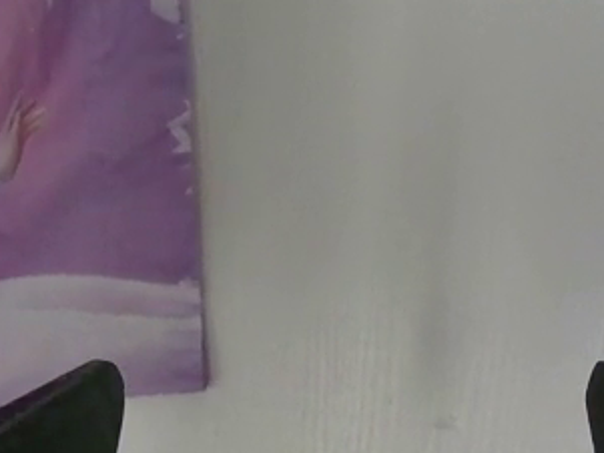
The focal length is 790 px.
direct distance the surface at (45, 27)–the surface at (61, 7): 1.3 centimeters
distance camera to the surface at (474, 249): 36.8 centimeters
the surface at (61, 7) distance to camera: 42.9 centimeters
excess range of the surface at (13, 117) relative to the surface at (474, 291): 6.0 centimeters
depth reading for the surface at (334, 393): 37.7 centimeters
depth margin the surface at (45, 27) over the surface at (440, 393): 6.4 centimeters
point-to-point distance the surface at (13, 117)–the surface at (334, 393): 22.0 centimeters
